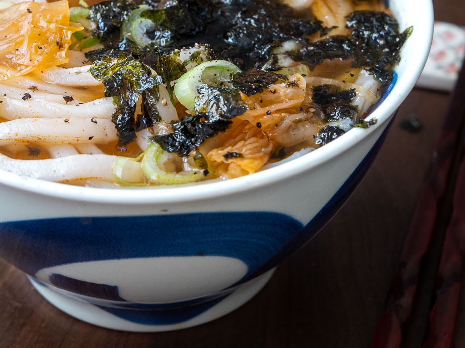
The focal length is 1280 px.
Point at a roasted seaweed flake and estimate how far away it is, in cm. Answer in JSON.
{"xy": [124, 88], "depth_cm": 34.3}
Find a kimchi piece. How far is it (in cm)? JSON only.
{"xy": [2, 42], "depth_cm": 36.5}
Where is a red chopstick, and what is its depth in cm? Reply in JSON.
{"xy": [461, 224], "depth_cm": 37.5}
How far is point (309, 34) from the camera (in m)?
0.38
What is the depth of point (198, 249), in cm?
31.7
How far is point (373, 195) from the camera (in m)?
0.40
